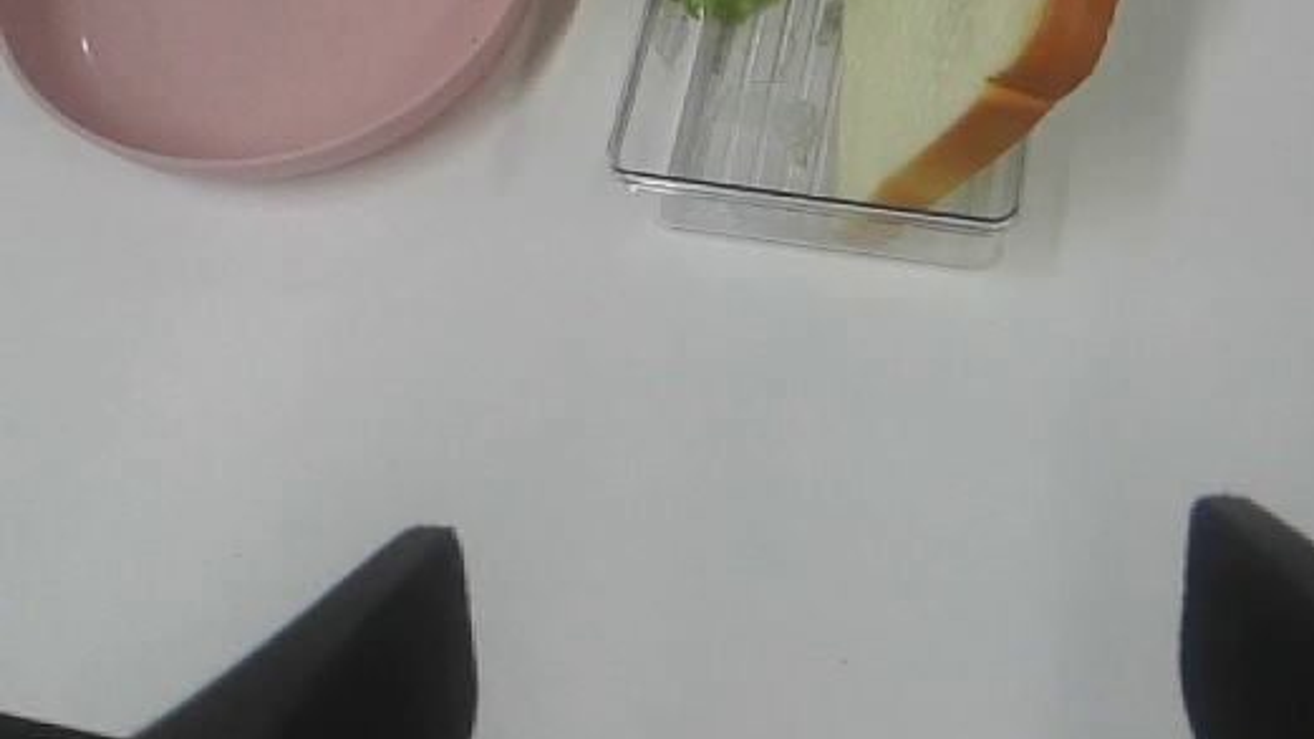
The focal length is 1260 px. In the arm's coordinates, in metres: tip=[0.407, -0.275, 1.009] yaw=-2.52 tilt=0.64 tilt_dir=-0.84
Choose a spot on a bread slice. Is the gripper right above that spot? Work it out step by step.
Bread slice: pixel (984, 3)
Going straight down, the gripper lands at: (853, 611)
Offset right in the picture ≈ 0.039 m
Offset up in the picture ≈ 0.164 m
Picture right, in the arm's axes = (cos(yaw), sin(yaw)) = (cos(-2.52), sin(-2.52)) = (-0.813, -0.582)
Picture up, in the arm's axes = (-sin(yaw), cos(yaw)) = (0.582, -0.813)
Move = offset right × picture right + offset up × picture up = 0.039 × (-0.813, -0.582) + 0.164 × (0.582, -0.813) = (0.064, -0.156) m
Target = tip + move = (0.407, -0.275) + (0.064, -0.156) = (0.471, -0.431) m
Length of the move = √(0.064² + (-0.156)²) = 0.169 m
Lined up (within 0.02 m)? 0.169 ≥ 0.02, so no
